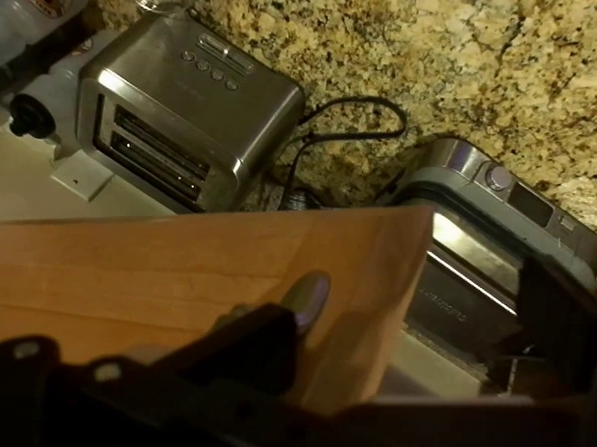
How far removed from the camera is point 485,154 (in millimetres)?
755

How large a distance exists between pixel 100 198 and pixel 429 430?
842mm

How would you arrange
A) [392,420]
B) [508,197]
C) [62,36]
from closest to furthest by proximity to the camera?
[392,420] → [508,197] → [62,36]

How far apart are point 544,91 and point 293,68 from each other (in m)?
0.337

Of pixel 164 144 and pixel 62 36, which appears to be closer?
pixel 164 144

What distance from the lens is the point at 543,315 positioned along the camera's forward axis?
150 mm

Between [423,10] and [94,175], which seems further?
[94,175]

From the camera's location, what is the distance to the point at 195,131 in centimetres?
70.2

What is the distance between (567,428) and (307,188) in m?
0.886

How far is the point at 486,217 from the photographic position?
73.6cm

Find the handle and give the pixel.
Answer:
(312, 294)

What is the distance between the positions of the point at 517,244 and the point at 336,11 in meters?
0.389

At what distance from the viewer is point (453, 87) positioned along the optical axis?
72.4 centimetres

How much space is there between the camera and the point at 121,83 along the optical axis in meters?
0.695

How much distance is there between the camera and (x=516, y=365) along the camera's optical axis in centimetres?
95.5

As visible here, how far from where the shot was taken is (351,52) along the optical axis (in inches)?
29.49

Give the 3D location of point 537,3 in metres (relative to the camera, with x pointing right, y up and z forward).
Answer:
(0.260, 0.241, 0.614)

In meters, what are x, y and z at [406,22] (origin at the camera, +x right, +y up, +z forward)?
(0.133, 0.249, 0.689)
